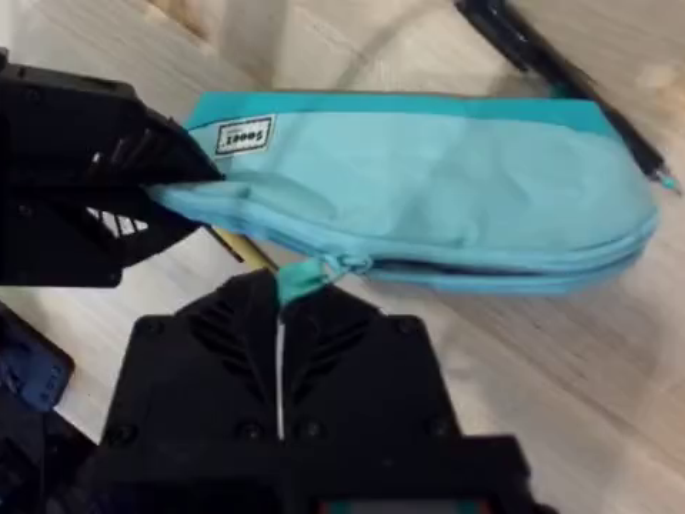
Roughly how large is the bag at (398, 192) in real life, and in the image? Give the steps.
Actual span ~ 19.6 cm
Edge pixels: (172, 185), (652, 200)
Span in the image = sqrt((652 - 172)**2 + (200 - 185)**2) = 480 px
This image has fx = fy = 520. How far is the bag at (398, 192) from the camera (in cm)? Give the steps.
Depth = focal length * actual span / span in the image = 520 * 19.6 / 480 = 21.2 cm
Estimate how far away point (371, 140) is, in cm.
23.3
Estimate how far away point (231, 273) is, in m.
0.353
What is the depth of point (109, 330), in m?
0.417
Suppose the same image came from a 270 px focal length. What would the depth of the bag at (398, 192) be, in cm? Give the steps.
Depth = focal length * actual span / span in the image = 270 * 19.6 / 480 = 11.0 cm
